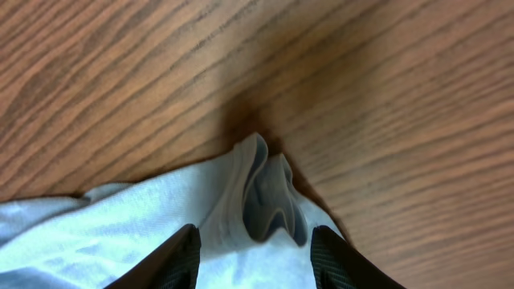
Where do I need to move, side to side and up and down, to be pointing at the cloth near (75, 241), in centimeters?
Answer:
Left by 11.0 cm, down by 5.0 cm.
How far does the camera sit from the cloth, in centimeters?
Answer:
15.9 cm.
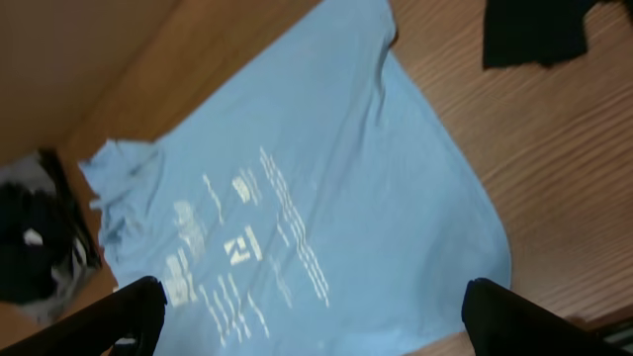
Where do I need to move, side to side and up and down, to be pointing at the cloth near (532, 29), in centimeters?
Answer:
Right by 25.0 cm, up by 7.4 cm.
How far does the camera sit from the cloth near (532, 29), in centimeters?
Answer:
36.5 cm.
